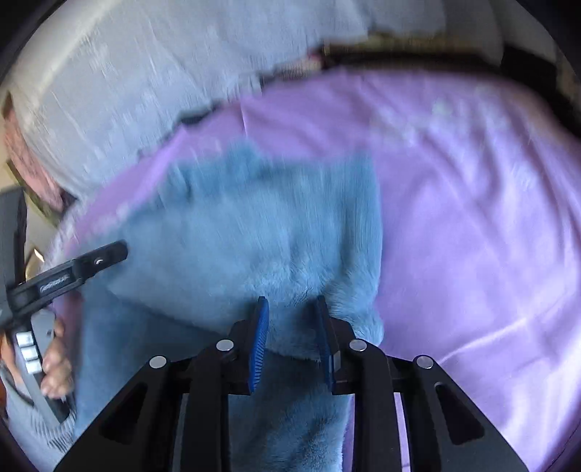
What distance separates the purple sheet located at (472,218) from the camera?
around 12.9 cm
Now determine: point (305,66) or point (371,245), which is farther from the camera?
point (305,66)
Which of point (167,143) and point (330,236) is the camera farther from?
point (167,143)
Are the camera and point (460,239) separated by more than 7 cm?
yes
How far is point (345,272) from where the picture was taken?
around 13.0 cm
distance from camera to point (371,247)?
around 13.5 cm
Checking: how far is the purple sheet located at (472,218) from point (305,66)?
around 51.6 cm
